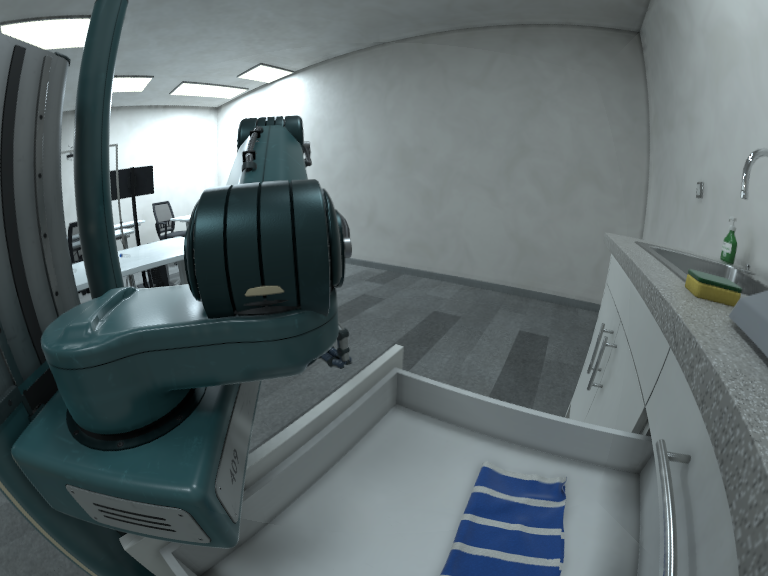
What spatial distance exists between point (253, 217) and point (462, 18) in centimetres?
330.8

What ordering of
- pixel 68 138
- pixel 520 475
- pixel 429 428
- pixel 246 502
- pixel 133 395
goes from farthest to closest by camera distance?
1. pixel 68 138
2. pixel 429 428
3. pixel 520 475
4. pixel 246 502
5. pixel 133 395

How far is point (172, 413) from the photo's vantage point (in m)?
0.186

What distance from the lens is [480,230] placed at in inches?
116.33

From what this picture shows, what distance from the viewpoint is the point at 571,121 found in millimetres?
2158

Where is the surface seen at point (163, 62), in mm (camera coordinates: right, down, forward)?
(-2614, -2674, 2356)

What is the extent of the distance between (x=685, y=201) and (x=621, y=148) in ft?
3.700

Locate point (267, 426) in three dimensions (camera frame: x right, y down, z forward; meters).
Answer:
(-0.533, 0.634, 1.268)

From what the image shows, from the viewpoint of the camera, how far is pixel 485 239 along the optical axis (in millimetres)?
2952

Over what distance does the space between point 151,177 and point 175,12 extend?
70.04 inches

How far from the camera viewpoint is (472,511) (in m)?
0.338

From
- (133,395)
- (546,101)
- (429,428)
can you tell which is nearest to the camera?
(133,395)

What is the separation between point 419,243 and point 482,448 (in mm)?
3012

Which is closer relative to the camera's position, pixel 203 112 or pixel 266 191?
pixel 266 191

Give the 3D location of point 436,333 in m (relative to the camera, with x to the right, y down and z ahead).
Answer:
(0.373, 0.323, 2.183)

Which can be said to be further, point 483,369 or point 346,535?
point 483,369

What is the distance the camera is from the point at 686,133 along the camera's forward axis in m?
1.046

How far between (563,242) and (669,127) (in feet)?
4.738

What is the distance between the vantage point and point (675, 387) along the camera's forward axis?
269mm

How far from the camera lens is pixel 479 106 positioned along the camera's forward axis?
2.571m

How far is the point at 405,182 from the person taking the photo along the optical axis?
10.652ft

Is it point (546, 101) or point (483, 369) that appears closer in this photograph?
point (483, 369)

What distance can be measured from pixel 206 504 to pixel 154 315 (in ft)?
0.416
